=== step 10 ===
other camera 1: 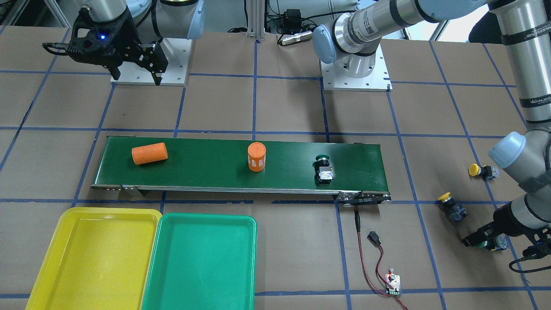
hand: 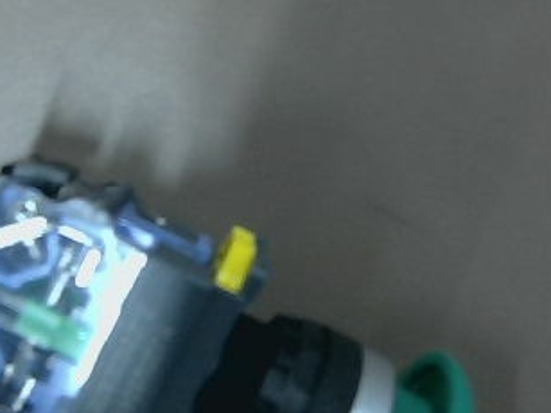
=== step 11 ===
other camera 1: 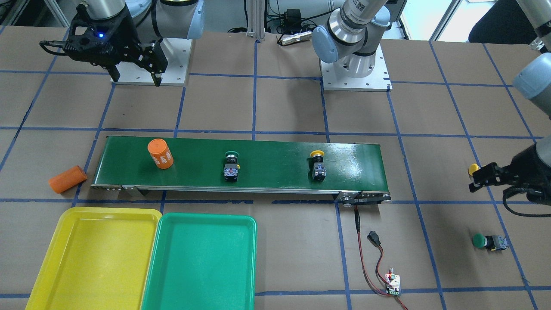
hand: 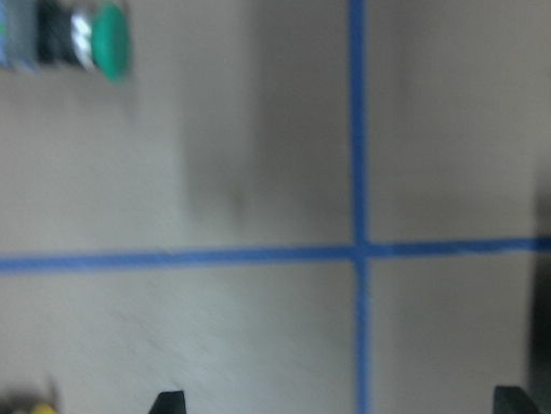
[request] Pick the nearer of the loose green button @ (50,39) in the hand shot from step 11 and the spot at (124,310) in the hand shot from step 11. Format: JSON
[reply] {"answer": "loose green button @ (50,39) in the hand shot from step 11"}
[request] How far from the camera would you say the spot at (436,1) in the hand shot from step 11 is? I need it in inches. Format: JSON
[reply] {"answer_in": 11.7}
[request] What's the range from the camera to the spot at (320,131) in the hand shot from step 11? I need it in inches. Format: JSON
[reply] {"answer_in": 12.0}
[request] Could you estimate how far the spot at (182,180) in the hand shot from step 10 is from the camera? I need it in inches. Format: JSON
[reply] {"answer_in": 5.6}
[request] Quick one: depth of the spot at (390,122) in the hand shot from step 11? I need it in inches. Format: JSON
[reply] {"answer_in": 12.1}
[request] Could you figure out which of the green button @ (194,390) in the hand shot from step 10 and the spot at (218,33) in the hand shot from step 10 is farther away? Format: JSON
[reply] {"answer": "spot at (218,33) in the hand shot from step 10"}
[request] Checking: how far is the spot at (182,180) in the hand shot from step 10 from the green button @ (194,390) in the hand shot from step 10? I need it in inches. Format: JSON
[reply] {"answer_in": 1.6}
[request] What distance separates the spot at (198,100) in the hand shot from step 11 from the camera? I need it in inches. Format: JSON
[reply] {"answer_in": 11.6}
